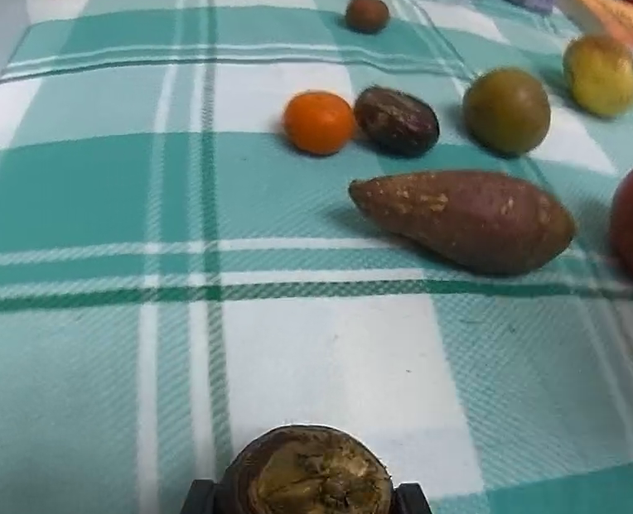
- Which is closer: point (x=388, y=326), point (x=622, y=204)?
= point (x=388, y=326)
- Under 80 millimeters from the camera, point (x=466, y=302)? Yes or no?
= no
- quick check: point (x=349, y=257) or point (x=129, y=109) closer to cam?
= point (x=349, y=257)
